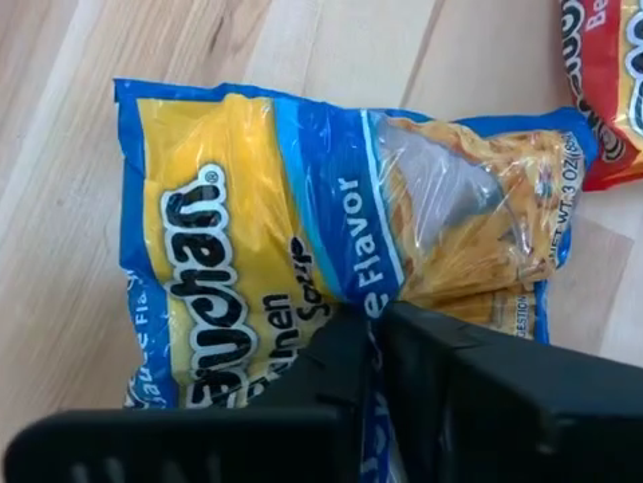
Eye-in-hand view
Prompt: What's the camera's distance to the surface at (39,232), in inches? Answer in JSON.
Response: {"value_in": 3.6}

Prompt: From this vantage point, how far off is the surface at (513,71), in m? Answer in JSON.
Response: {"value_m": 0.102}

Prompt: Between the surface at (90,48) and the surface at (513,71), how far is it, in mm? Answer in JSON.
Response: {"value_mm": 94}

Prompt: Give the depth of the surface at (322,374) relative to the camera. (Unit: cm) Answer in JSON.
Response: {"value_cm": 6.6}

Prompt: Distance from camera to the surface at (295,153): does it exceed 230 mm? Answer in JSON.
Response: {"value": false}

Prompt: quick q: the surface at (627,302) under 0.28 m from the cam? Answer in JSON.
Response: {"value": true}

